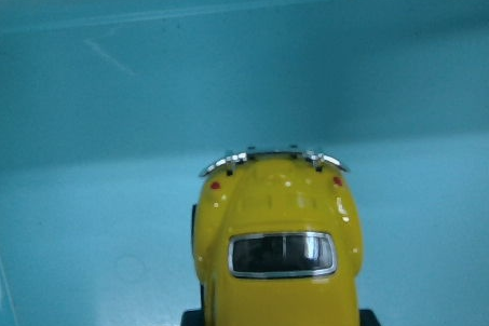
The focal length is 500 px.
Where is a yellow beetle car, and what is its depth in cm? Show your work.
Location: (277, 246)
Opposite edges: (201, 282), (353, 282)
Apparent size = 353 − 201 = 152 px
Real size ≈ 4.0 cm
Distance from the camera = focal length × real size / apparent size = 500 × 4.0 / 152 = 13.2 cm
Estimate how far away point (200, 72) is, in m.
0.206
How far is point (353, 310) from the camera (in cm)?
12.7
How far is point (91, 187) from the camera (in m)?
0.226
